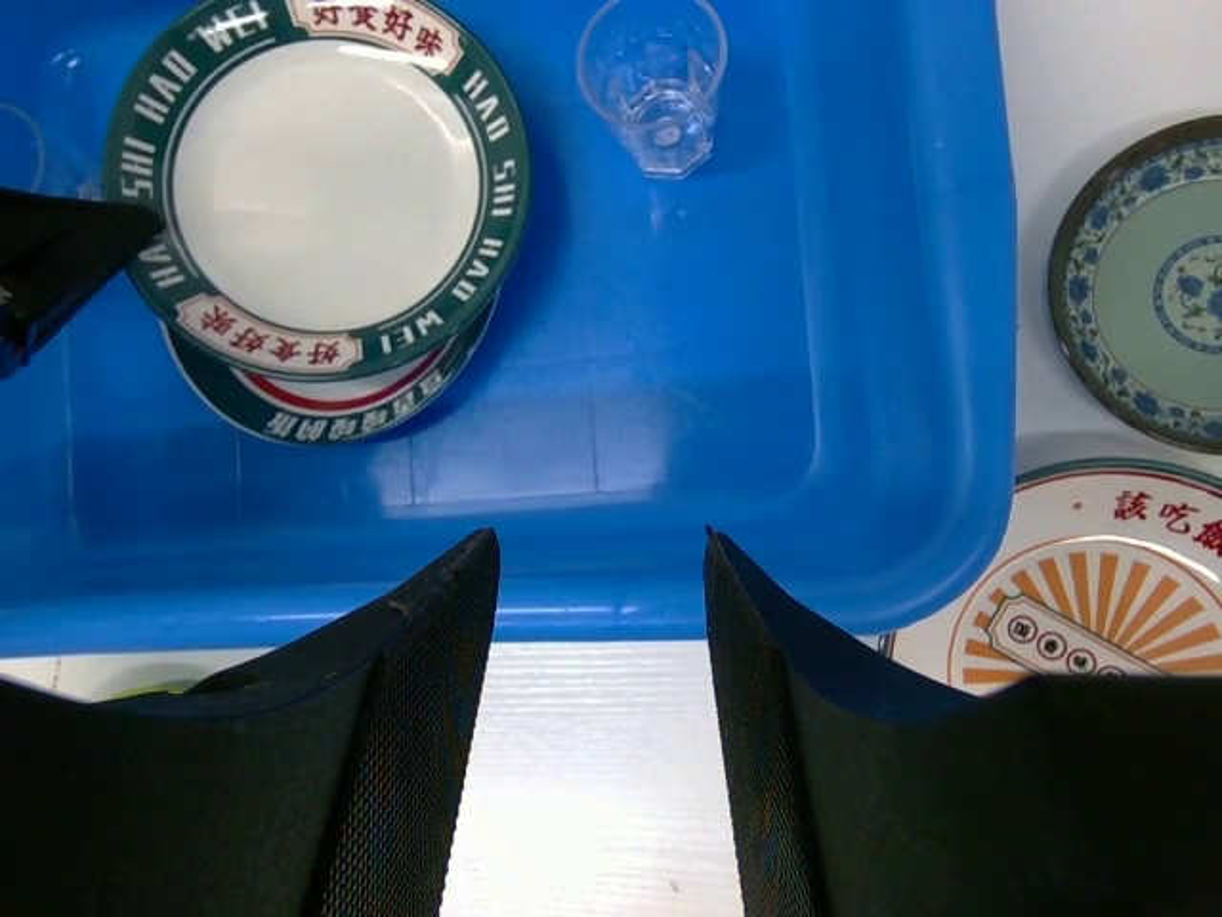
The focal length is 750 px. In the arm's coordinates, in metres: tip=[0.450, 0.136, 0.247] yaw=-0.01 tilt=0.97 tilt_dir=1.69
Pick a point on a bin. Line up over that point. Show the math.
Bin: pixel (841, 287)
Spot straight below the gripper: (707, 532)
Error right in the image ≈ 0.066 m
Error up in the image ≈ 0.115 m
Image right, in the arm's axes = (cos(yaw), sin(yaw)) = (cos(-0.01), sin(-0.01)) = (1.000, -0.010)
Image up, in the arm's axes = (-sin(yaw), cos(yaw)) = (0.010, 1.000)
Move = error right × image right + error up × image up = 0.066 × (1.000, -0.010) + 0.115 × (0.010, 1.000) = (0.067, 0.114) m
Target = tip + move = (0.450, 0.136) + (0.067, 0.114) = (0.517, 0.250) m
Distance to move = √(0.067² + 0.114²) = 0.132 m
Lined up before moving (within 0.02 m)? 0.132 ≥ 0.02, so no
